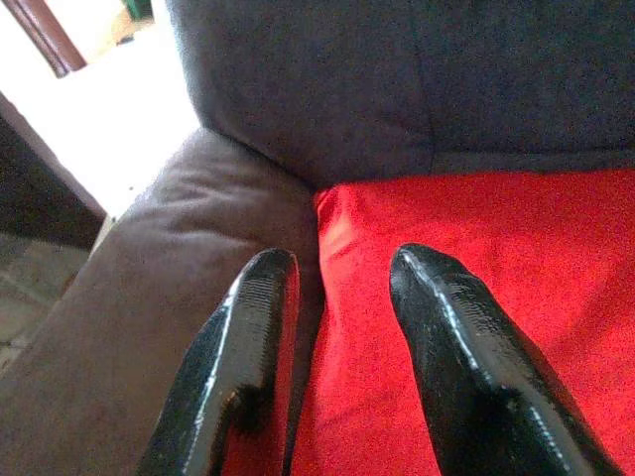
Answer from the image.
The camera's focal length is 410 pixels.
<question>Calculate the distance from the spot at 351,203 to the spot at 351,441. (Unit: meters)</question>
<answer>0.214</answer>
<question>Which is nearer to us in this shot, the spot at 461,71 or the spot at 455,438?</question>
<answer>spot at 455,438</answer>
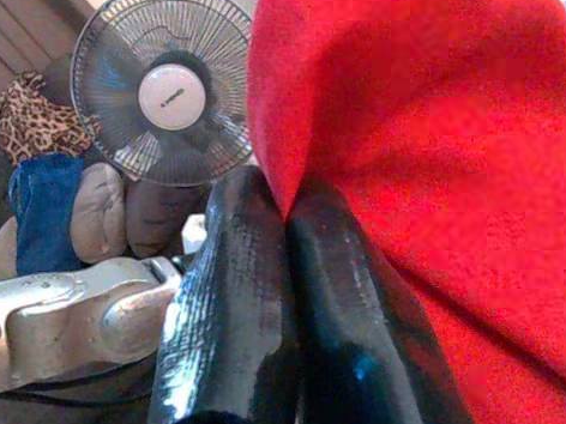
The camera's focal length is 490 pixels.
<question>Calculate the distance from the spot at 186,36 to the spot at 432,219. (Unit: meters)</question>
<answer>0.745</answer>
<question>Which is nearer to us in this shot, the spot at 130,209 or the spot at 186,36?</question>
<answer>spot at 186,36</answer>
